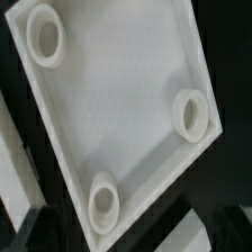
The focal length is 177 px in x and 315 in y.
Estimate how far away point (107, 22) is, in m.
0.20
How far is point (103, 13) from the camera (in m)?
0.20
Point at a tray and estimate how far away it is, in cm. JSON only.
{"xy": [112, 112], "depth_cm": 21.1}
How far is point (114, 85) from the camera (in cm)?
20.8
